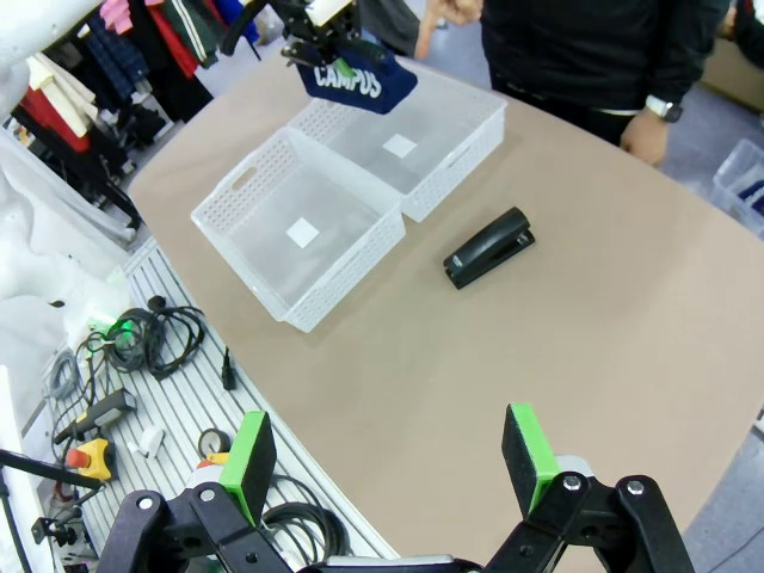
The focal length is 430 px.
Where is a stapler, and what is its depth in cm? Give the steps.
Position in the image: (490, 247)
Edge pixels: (447, 273), (528, 221)
Apparent size = √((528 - 447)² + (273 - 221)²) = 96 px
Physical size ≈ 11.6 cm
Distance from the camera = focal length × physical size / apparent size = 430 × 11.6 / 96 = 52.0 cm
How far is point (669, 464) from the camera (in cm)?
36.5
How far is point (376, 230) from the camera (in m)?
0.525
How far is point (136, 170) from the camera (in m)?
2.639
